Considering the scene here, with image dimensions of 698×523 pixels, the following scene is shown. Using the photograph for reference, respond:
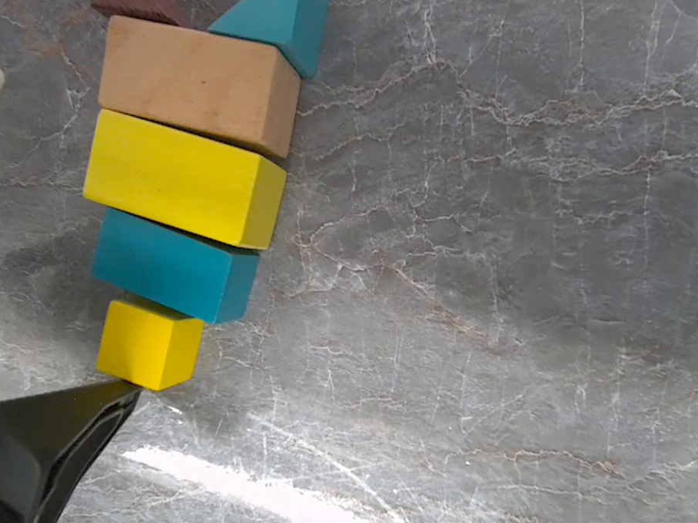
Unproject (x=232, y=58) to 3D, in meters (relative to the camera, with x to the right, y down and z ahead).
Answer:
(-0.038, -0.062, 0.183)

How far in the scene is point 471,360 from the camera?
0.19m

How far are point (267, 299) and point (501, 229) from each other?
9.4 cm

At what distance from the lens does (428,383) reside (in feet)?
0.64

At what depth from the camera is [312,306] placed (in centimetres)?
20.5

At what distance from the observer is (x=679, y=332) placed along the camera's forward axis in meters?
0.18

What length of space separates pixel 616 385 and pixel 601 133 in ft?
0.28

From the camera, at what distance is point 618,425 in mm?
182

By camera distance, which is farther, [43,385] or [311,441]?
[43,385]

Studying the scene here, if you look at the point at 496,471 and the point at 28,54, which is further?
the point at 28,54

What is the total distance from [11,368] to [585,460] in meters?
0.24

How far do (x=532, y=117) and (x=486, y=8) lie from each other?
0.133ft

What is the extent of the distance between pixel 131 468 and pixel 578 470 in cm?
18.1

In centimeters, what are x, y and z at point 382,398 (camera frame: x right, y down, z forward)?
(1.4, 5.0, 19.8)

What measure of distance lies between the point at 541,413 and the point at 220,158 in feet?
0.47

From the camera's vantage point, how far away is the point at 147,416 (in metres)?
0.22

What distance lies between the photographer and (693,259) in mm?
180

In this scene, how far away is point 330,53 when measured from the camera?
0.21 m

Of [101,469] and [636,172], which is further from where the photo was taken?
[101,469]

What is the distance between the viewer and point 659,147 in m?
0.18

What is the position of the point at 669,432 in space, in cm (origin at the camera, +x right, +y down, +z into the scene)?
(11.7, 5.8, 17.9)
